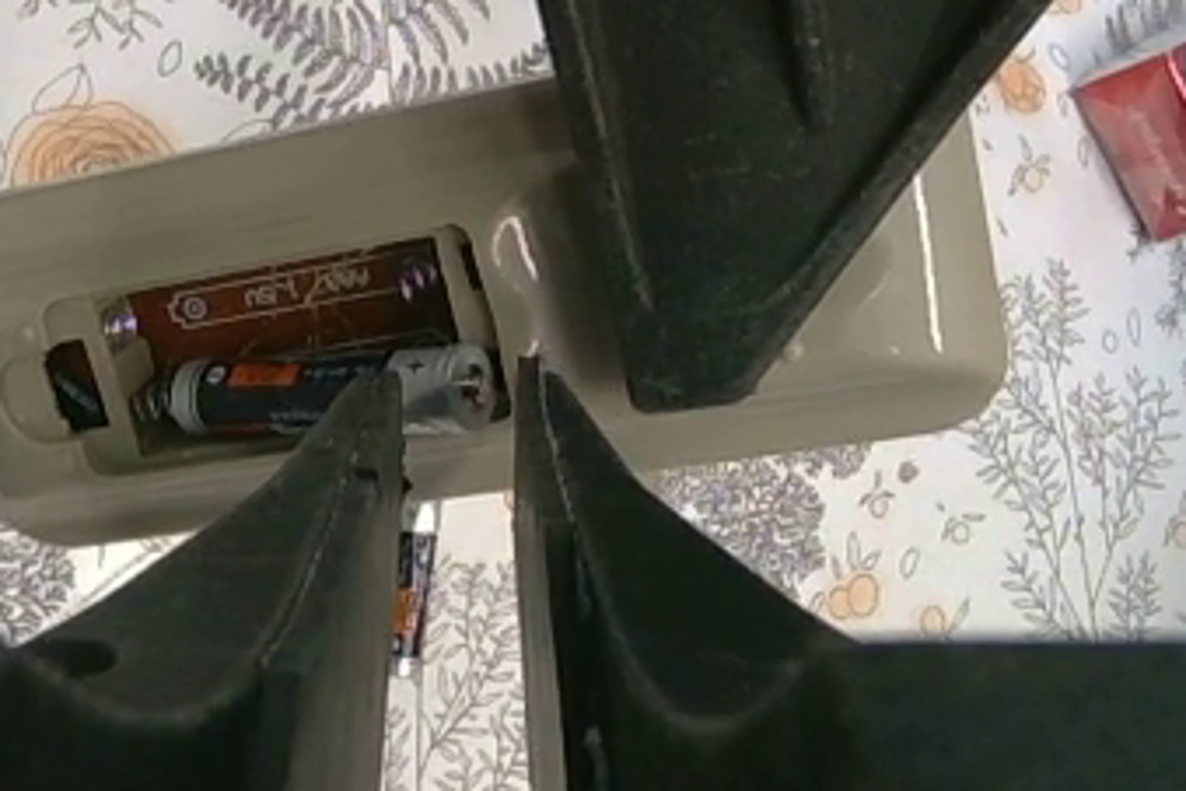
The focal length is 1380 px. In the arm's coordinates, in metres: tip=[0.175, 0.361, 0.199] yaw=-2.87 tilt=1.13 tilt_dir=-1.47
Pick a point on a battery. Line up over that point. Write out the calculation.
Battery: pixel (449, 386)
Going straight down, the gripper lands at: (430, 409)
Error right in the image: about 0.003 m
Error up in the image: about 0.002 m
Image right, in the arm's axes = (cos(yaw), sin(yaw)) = (cos(-2.87), sin(-2.87)) = (-0.963, -0.268)
Image up, in the arm's axes = (-sin(yaw), cos(yaw)) = (0.268, -0.963)
Move = error right * image right + error up * image up = 0.003 * (-0.963, -0.268) + 0.002 * (0.268, -0.963) = (-0.002, -0.003) m
Target = tip + move = (0.175, 0.361) + (-0.002, -0.003) = (0.173, 0.358) m
Distance to move = sqrt((-0.002)^2 + (-0.003)^2) = 0.004 m
Lined up to begin with (within 0.02 m)? 0.004 < 0.02, so yes
